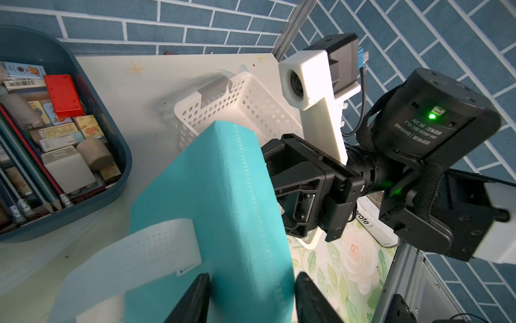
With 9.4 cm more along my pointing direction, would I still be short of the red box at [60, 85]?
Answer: Yep.
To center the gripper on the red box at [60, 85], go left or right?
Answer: Left.
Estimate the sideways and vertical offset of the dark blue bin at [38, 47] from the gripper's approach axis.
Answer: Left by 0.295 m, up by 0.121 m.
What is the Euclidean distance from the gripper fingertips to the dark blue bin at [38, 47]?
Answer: 0.396 m.
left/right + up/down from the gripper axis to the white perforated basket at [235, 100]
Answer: Left by 0.040 m, up by 0.038 m.
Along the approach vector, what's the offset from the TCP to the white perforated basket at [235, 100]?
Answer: 0.395 m.
